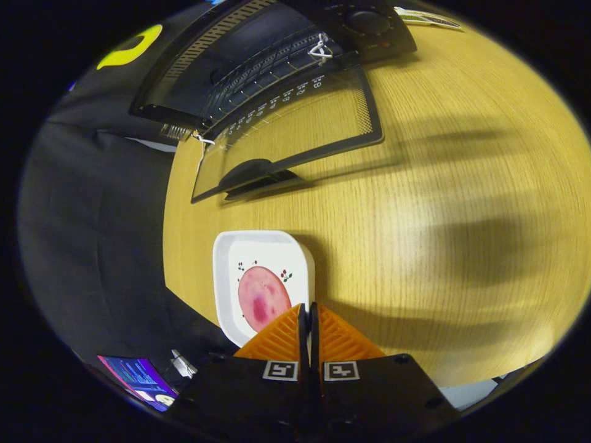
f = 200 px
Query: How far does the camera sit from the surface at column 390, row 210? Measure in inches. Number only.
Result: 5
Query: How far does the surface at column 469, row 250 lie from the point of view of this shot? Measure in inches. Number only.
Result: 4
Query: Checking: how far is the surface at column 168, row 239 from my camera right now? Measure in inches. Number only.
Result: 21
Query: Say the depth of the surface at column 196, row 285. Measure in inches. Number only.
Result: 14
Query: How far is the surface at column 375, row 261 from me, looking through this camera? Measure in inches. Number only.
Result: 6
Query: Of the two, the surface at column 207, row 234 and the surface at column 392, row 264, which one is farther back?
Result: surface at column 207, row 234
